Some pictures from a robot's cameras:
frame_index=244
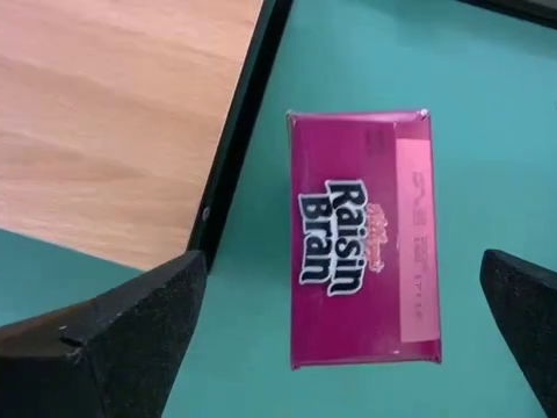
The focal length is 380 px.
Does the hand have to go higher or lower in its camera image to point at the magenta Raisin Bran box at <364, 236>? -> up
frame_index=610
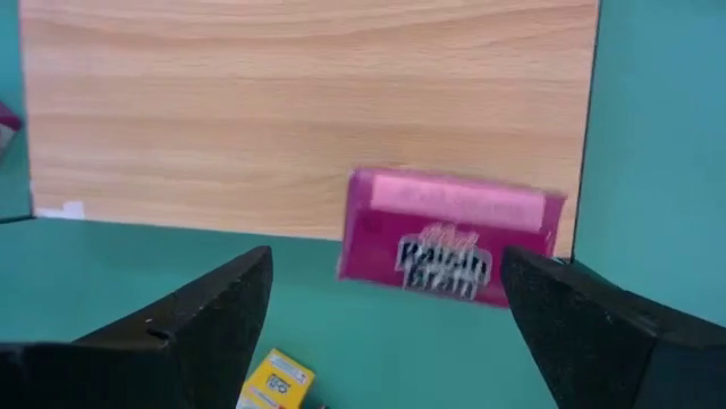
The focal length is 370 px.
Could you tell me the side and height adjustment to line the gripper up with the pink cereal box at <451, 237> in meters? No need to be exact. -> right by 0.02 metres, up by 0.00 metres
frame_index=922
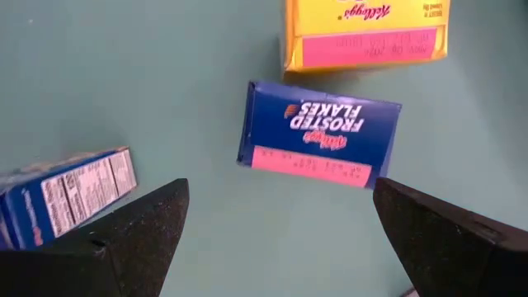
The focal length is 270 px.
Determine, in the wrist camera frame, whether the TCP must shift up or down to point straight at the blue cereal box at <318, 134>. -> up
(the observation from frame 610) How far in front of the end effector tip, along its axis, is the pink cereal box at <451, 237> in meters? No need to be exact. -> 0.02 metres
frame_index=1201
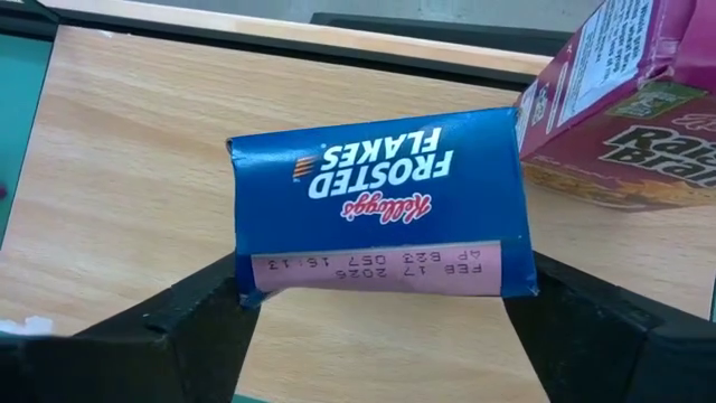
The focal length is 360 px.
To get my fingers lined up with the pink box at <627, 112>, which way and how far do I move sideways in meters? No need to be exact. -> right by 0.06 metres
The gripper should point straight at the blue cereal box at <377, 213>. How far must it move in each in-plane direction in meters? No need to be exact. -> left by 0.01 metres, up by 0.03 metres
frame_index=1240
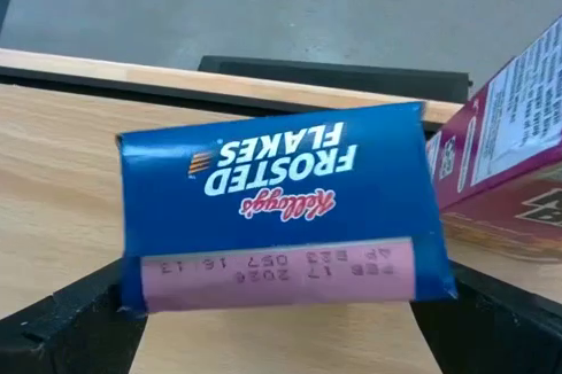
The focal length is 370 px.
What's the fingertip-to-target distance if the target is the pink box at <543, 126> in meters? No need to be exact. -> 0.07 metres
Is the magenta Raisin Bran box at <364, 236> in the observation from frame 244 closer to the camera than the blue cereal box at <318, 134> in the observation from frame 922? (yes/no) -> yes
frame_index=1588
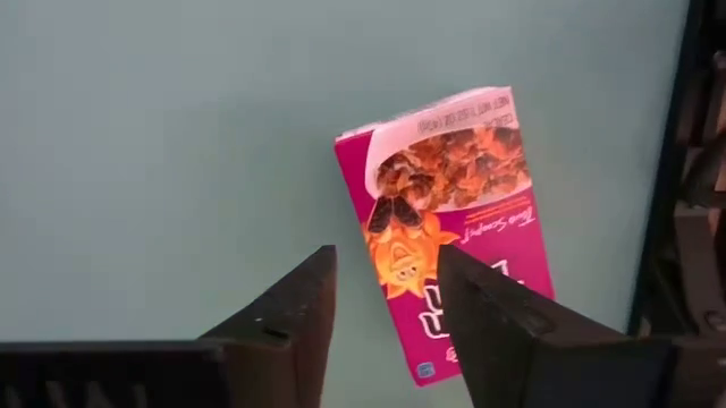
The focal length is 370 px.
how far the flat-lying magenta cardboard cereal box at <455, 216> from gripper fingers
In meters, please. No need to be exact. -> 0.05 metres
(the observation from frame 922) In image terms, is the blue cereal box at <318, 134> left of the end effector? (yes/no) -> no
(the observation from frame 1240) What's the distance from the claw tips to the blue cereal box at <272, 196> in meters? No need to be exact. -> 0.04 metres
